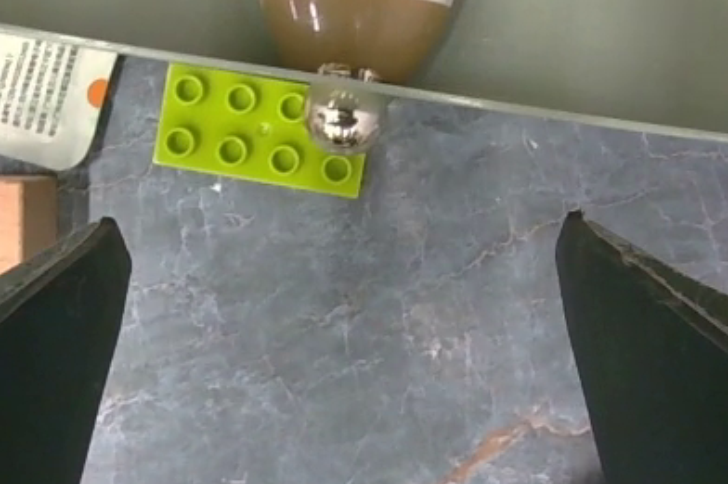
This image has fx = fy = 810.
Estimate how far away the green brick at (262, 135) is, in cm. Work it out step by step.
True size ≈ 3.1 cm
Edge pixels: (255, 181), (272, 80)
Size in pixels = √((272 − 255)² + (181 − 80)²) = 102 px
Distance from the camera = focal length × true size / size in pixels = 810 × 3.1 / 102 = 24.6 cm
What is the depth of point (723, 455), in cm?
8.5
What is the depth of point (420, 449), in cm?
26.4
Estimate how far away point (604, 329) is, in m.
0.12
